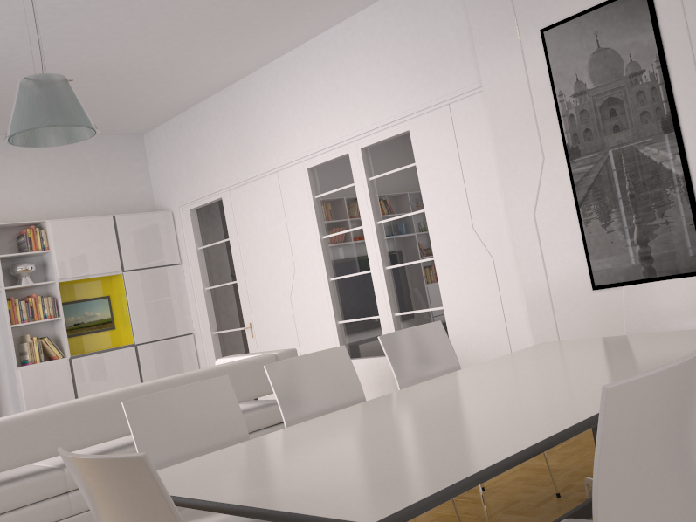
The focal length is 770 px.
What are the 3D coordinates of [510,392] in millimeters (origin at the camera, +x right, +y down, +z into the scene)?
(576, 465, 2742)

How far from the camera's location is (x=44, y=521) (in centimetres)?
415

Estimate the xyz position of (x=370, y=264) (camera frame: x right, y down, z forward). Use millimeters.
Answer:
(202, 34, 6849)

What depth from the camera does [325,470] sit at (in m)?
2.10

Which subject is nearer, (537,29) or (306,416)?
(306,416)

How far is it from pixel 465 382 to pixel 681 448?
1.55 metres

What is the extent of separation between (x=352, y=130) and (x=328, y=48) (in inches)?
31.3

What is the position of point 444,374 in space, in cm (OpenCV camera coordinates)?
(50, 59, 404)

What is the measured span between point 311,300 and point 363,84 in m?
2.15

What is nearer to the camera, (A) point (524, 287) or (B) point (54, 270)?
(A) point (524, 287)

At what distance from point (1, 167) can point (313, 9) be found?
414cm

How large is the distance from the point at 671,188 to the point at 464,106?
6.01 ft

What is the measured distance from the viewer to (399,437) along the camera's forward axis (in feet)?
7.65

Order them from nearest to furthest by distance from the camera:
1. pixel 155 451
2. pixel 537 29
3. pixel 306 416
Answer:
pixel 155 451 → pixel 306 416 → pixel 537 29

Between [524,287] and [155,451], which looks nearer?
[155,451]

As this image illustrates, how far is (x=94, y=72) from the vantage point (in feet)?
22.8

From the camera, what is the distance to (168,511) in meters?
1.70

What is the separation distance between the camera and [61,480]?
166 inches

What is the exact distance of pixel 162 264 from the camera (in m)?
9.05

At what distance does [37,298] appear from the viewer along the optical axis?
8156 millimetres

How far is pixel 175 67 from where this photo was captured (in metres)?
7.21

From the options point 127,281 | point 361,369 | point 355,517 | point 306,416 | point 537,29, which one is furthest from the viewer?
point 127,281

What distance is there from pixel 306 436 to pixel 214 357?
6.43m
